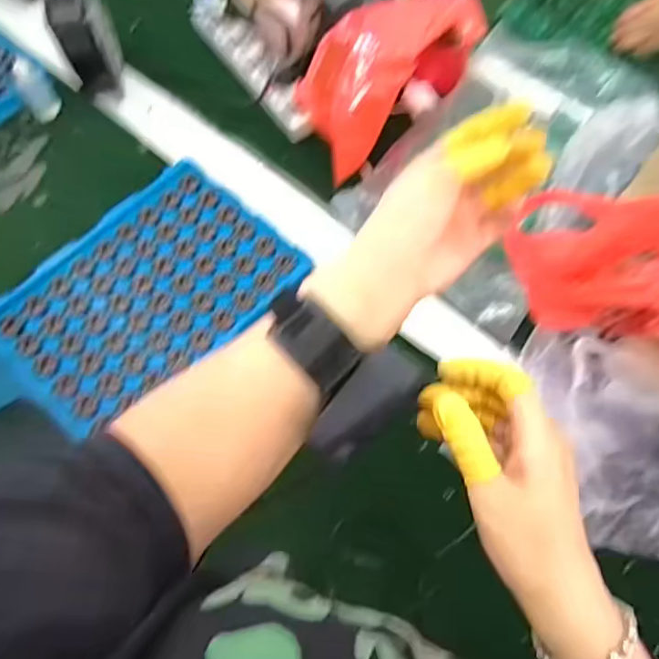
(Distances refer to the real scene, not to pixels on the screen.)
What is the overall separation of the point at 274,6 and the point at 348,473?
0.728 metres

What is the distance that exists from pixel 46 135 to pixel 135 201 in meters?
0.231

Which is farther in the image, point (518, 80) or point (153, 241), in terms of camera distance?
point (518, 80)

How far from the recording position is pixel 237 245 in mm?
753

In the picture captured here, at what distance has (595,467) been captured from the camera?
58.1 centimetres

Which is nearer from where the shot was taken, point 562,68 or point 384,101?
point 384,101

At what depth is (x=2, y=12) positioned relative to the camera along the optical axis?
104.5cm

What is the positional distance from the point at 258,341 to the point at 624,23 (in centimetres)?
96.1

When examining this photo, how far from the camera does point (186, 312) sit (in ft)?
2.345

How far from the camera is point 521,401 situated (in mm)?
285

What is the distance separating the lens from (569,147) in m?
0.706

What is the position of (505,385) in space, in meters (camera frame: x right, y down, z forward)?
(0.098, 0.031, 0.294)

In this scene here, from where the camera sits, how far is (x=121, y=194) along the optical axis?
807 millimetres

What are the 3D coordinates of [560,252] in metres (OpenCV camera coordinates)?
(0.242, -0.081, 0.555)

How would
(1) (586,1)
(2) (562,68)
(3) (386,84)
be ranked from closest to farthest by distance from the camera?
(3) (386,84)
(2) (562,68)
(1) (586,1)

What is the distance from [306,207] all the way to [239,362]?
1.760 ft

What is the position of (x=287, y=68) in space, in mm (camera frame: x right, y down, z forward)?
(-66, -412, 854)

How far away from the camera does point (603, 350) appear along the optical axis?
572 millimetres

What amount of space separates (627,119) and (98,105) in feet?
2.576

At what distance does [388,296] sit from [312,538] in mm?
377

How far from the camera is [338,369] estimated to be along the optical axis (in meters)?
0.297

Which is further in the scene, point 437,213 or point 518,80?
point 518,80

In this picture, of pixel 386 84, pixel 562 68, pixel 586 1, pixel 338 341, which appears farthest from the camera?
pixel 586 1
